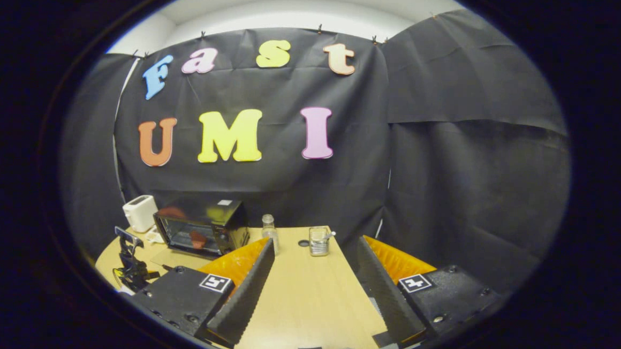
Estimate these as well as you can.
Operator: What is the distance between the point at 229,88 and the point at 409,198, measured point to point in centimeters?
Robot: ~118.0 centimetres
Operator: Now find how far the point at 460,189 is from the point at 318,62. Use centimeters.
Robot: ~103.2 centimetres
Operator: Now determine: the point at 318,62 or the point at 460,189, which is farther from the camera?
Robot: The point at 318,62
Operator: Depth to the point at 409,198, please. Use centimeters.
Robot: ~79.3 centimetres
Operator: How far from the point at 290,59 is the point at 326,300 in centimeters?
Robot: ~123.7 centimetres
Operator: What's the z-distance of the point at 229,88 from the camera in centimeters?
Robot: ~75.4 centimetres
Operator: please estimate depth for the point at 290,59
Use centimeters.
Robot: ~77.7 centimetres
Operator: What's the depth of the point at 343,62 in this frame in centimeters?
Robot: ~81.5 centimetres
